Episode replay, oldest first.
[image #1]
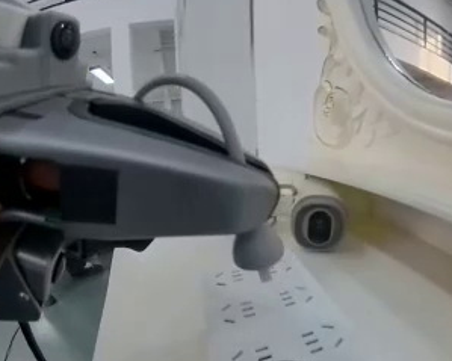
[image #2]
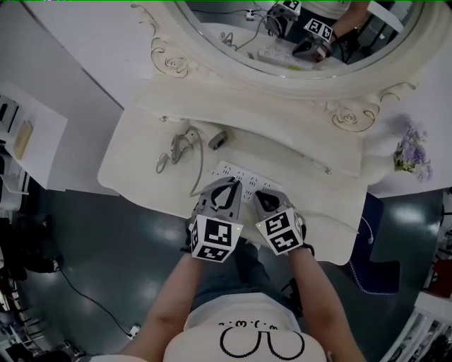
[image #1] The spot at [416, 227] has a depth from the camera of 24.4cm.
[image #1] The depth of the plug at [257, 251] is 10.1cm.
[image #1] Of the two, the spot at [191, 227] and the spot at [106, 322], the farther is the spot at [106, 322].
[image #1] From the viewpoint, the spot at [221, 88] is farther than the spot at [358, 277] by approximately 76.5cm.
